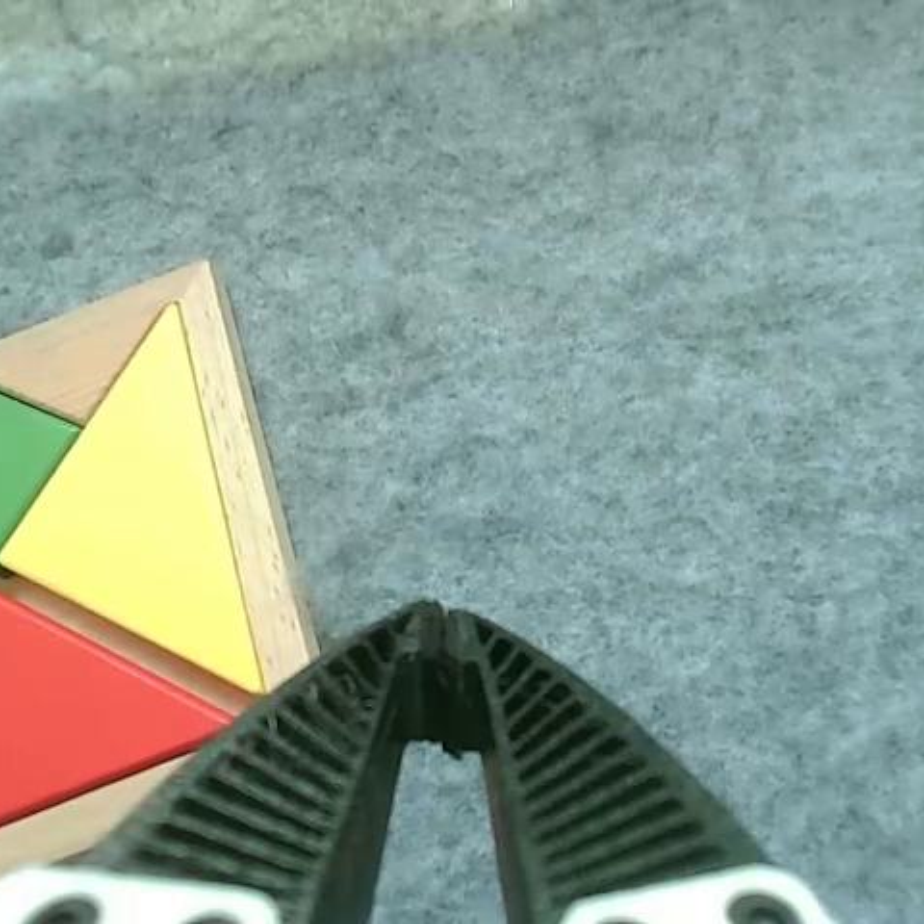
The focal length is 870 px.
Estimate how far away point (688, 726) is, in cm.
15.4
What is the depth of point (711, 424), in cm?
17.6
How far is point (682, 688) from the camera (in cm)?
15.6
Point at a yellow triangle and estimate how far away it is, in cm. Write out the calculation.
Location: (126, 534)
Edge pixels: (7, 545), (219, 498)
Apparent span = sqrt((219 - 7)^2 + (545 - 498)^2) = 217 px
True span: about 4.6 cm
Depth = focal length * true span / apparent span = 870 * 4.6 / 217 = 18.4 cm
